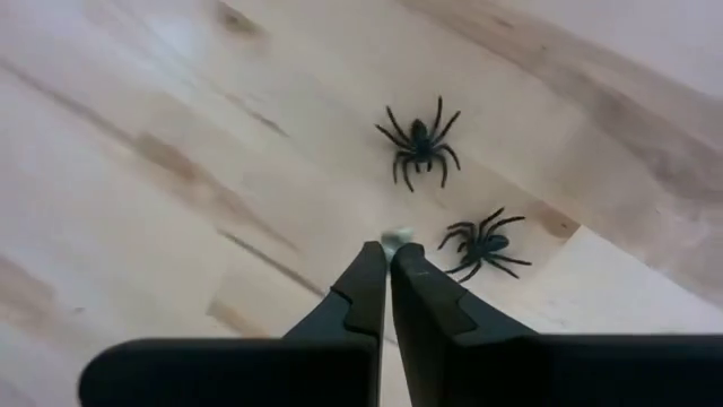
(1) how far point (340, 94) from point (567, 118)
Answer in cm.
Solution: about 8.3 cm
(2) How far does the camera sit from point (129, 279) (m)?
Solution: about 0.186 m
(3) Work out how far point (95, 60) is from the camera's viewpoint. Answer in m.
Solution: about 0.160 m
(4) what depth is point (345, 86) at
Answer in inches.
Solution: about 5.6 in
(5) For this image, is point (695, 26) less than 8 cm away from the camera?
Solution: no
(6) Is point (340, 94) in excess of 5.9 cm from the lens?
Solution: yes
